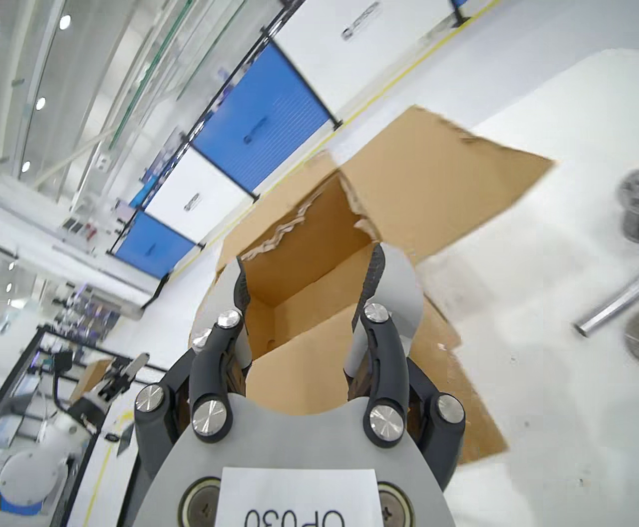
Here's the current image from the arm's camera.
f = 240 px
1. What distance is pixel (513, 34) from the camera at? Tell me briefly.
I'd estimate 1.46 metres.
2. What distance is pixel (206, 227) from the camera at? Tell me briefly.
I'd estimate 3.87 metres.
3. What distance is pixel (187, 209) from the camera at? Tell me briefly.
I'd estimate 3.61 metres.
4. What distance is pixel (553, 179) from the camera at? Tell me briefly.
I'd estimate 0.28 metres.
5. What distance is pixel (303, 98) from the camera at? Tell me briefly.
I'd estimate 2.61 metres.
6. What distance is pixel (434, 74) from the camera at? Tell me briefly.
I'd estimate 1.91 metres.
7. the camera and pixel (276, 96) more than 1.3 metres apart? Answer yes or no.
yes
